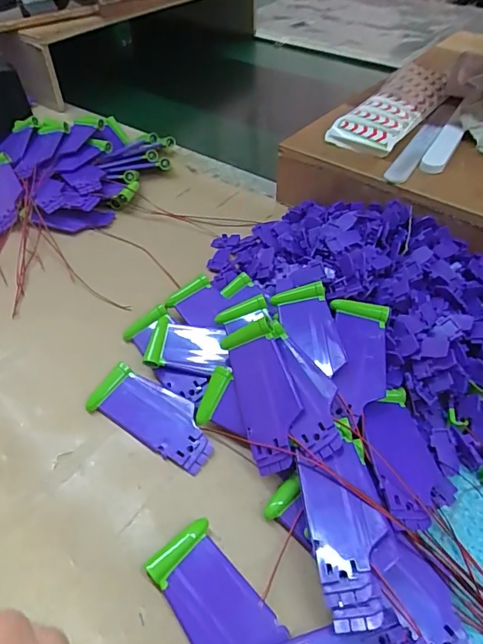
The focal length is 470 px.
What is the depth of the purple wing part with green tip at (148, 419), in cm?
30.1
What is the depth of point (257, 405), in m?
0.27
